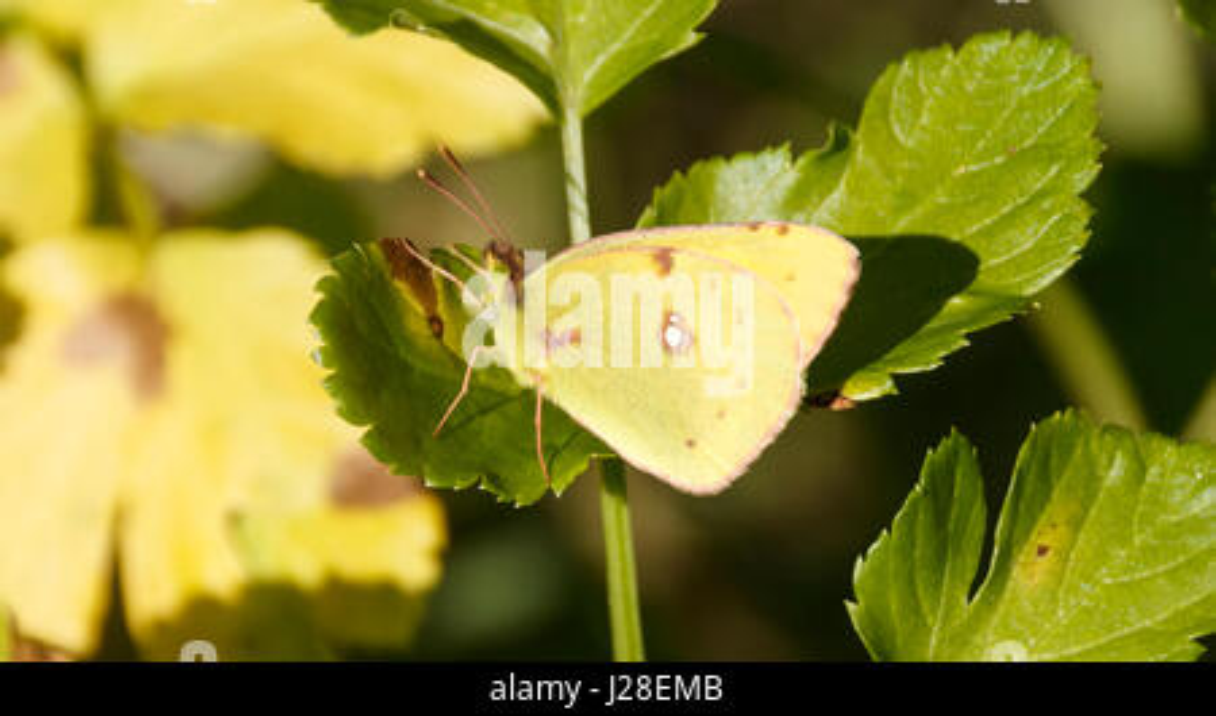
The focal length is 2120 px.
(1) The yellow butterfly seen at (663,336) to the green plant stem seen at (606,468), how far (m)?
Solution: 0.018 m
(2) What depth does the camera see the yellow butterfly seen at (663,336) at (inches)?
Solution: 6.4 in
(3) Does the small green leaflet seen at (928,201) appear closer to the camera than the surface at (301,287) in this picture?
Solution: yep
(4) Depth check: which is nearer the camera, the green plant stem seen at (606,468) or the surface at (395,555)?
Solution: the green plant stem seen at (606,468)
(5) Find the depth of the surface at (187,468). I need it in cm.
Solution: 19.1 cm
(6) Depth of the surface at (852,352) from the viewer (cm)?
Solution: 15.2 cm
